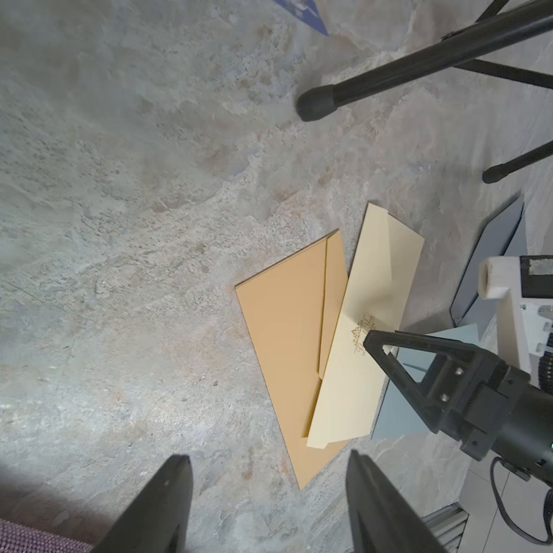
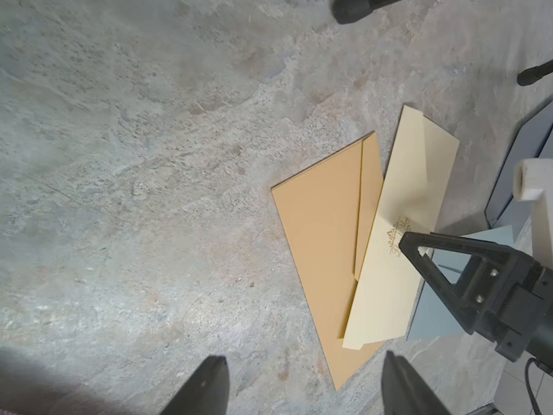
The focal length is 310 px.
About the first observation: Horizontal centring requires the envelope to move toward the left.
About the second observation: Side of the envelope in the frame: right.
